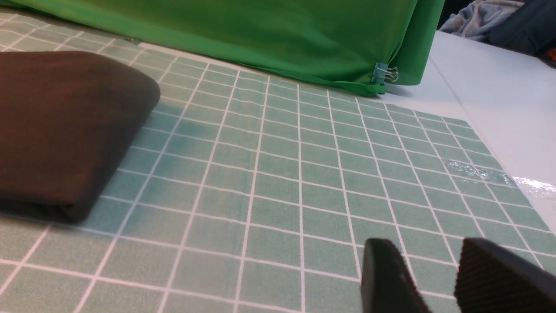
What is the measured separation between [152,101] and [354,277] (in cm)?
28.0

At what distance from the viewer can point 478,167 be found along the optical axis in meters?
0.503

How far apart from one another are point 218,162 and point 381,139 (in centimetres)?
22.6

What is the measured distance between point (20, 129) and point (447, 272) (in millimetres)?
378

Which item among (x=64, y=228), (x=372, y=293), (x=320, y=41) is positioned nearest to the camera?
(x=372, y=293)

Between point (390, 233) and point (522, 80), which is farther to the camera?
point (522, 80)

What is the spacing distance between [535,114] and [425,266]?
54.0 cm

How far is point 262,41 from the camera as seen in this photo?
589mm

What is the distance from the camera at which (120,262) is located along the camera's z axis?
0.910 ft

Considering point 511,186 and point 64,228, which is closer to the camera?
point 64,228

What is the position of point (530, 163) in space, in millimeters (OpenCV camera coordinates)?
(342, 0, 554)

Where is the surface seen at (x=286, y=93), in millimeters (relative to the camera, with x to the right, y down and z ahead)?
(2, -100, 563)

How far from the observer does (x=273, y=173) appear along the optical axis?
1.301ft

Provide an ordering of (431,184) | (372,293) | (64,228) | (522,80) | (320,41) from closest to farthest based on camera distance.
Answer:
1. (372,293)
2. (64,228)
3. (431,184)
4. (320,41)
5. (522,80)

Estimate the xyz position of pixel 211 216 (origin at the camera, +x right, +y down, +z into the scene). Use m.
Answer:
(-0.062, 0.044, 0.328)

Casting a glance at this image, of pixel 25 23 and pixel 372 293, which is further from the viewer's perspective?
pixel 25 23

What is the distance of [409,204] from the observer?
1.330ft

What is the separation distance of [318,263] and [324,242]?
0.074 ft

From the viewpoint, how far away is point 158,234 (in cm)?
30.5

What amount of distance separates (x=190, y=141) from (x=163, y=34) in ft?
0.821

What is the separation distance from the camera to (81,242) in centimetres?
28.6

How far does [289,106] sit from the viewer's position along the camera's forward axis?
532 mm

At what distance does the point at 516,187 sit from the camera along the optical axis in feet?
1.579
